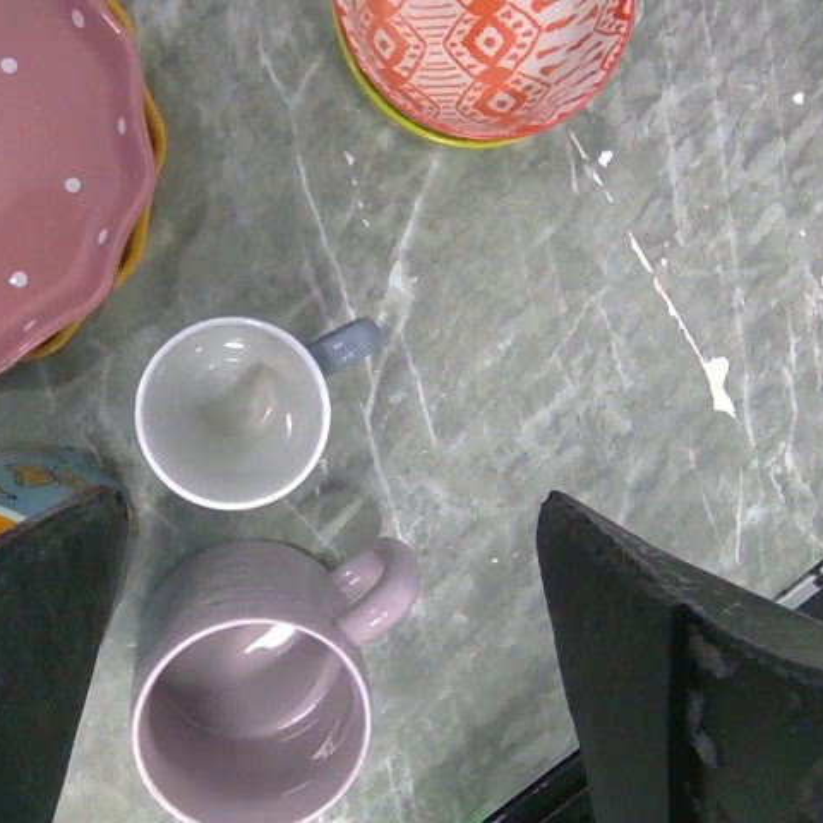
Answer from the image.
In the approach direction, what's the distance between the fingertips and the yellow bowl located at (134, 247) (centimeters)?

around 16.9 cm

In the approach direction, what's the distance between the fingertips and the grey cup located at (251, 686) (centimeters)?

around 4.5 cm

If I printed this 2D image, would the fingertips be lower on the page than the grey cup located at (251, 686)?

no

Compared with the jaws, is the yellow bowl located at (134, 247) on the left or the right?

left

